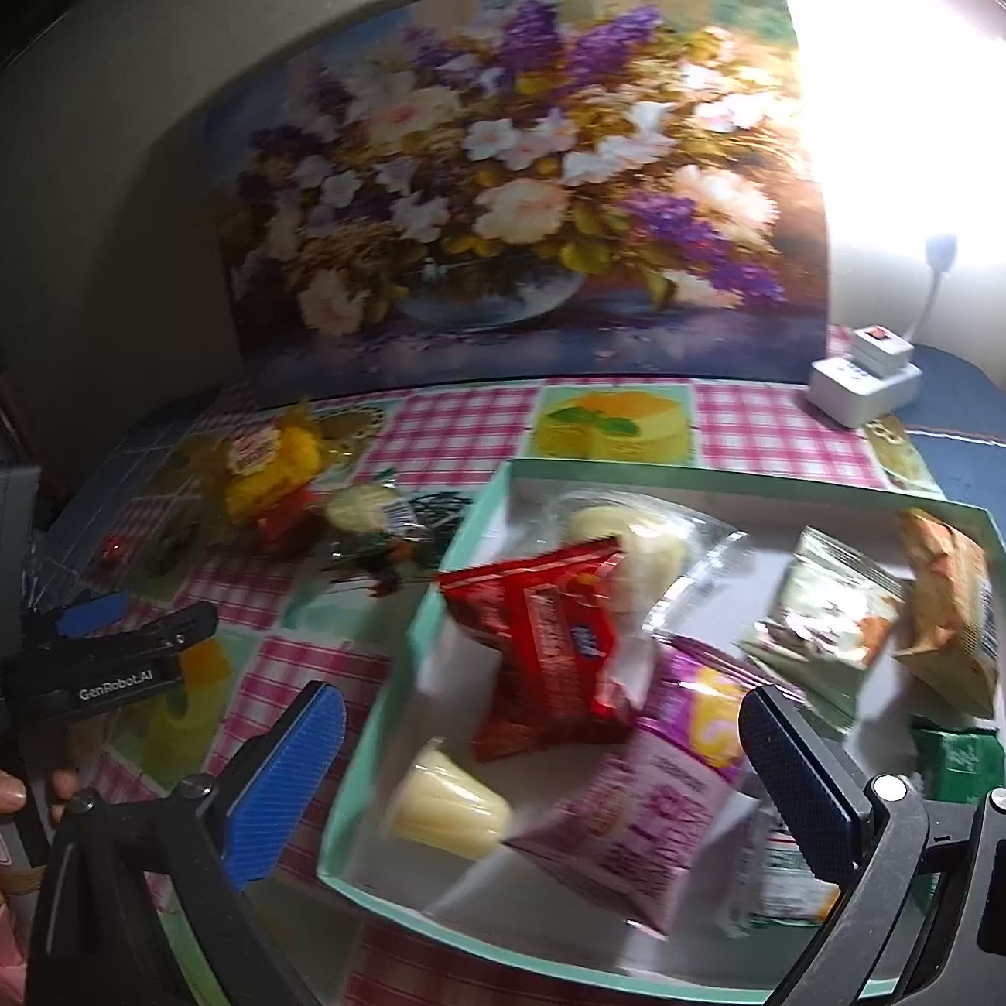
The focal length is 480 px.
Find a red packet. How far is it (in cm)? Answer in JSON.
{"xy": [553, 651], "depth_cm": 16.5}
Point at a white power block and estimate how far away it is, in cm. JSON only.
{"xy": [863, 379], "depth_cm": 27.7}
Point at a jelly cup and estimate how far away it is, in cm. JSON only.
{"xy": [445, 798], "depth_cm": 14.6}
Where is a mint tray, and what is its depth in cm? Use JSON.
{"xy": [412, 664], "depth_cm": 20.0}
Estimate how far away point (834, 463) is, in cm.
26.8
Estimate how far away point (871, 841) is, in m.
0.051
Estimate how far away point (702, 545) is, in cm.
20.6
